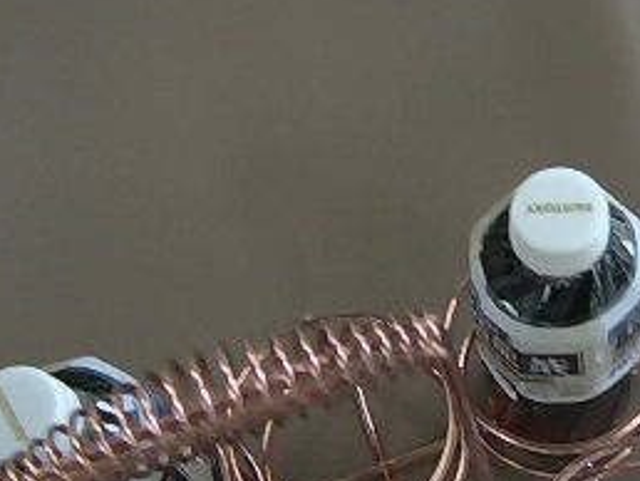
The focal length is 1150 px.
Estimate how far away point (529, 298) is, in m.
0.40
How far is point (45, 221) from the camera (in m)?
0.62
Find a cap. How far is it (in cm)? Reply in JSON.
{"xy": [559, 221], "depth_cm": 37.7}
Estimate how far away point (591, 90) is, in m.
0.63
